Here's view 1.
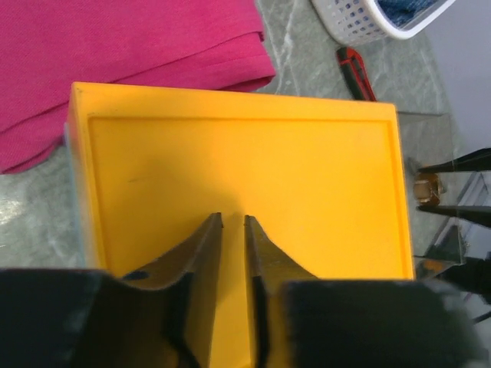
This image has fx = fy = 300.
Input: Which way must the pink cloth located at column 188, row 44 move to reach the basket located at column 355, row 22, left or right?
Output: right
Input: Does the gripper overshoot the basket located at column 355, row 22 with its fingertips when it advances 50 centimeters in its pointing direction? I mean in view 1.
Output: yes
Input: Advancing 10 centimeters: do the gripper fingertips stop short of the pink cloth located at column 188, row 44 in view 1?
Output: yes
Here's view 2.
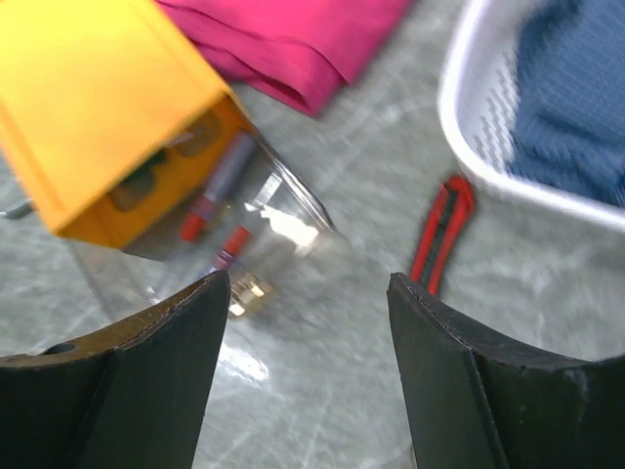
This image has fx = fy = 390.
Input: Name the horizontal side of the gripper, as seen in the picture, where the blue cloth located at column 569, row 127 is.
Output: right
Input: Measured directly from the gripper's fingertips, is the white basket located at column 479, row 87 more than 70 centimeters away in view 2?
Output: no
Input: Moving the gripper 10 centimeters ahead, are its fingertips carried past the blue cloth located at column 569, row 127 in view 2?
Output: no
